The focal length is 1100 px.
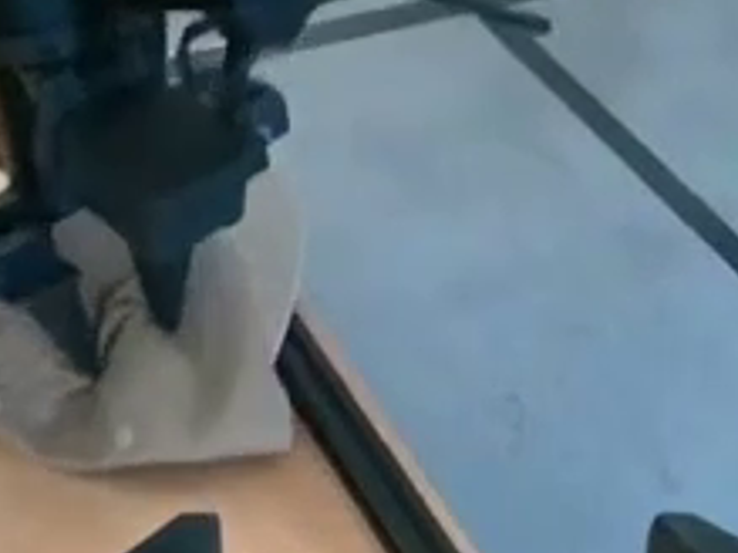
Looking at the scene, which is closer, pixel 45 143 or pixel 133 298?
pixel 45 143

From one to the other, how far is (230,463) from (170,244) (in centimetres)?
13.2

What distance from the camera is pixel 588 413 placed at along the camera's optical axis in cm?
169.1

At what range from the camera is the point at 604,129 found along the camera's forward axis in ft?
7.267

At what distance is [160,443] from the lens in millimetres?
437

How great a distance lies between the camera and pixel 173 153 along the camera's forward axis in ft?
1.265

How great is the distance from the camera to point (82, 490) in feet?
1.513

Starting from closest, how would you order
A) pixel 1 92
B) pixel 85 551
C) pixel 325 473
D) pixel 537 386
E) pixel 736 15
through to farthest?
pixel 1 92 → pixel 85 551 → pixel 325 473 → pixel 537 386 → pixel 736 15

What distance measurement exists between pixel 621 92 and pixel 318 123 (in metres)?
0.662

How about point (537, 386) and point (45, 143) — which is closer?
point (45, 143)

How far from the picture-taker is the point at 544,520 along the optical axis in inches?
60.52

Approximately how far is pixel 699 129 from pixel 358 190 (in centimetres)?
76.0

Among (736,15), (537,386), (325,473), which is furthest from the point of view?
(736,15)

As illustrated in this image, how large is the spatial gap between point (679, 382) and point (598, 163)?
52.9cm

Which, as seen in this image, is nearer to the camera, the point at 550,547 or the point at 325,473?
the point at 325,473

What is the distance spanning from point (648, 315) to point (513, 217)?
0.295 metres

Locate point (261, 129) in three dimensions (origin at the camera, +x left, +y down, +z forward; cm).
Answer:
(4.0, -5.3, 40.8)

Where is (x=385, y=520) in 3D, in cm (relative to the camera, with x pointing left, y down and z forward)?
(-0.7, 10.5, 46.5)

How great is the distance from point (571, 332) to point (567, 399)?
5.68 inches

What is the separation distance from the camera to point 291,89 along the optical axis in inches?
83.75

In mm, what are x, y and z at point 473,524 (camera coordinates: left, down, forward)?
(-144, 346, 1508)

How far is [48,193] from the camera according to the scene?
40.2cm

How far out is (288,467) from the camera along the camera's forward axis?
1.597 ft
